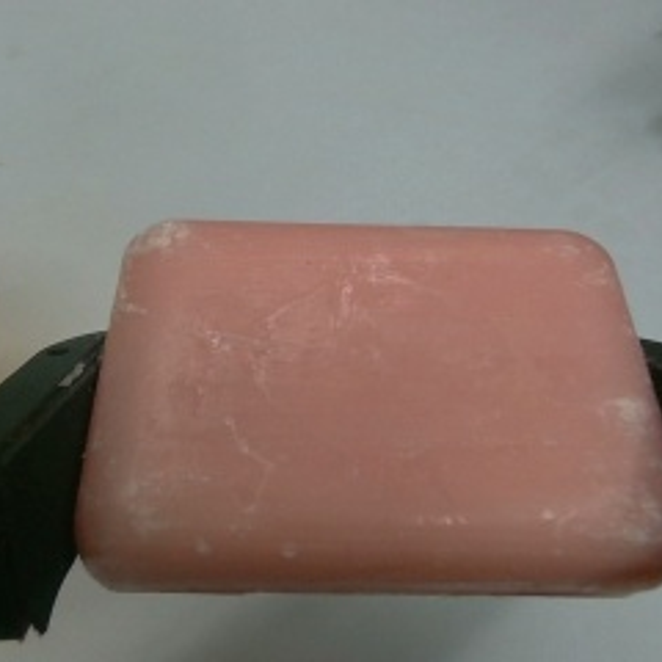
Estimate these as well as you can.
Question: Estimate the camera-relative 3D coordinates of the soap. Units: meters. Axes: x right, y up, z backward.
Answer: (0.009, -0.012, -0.073)

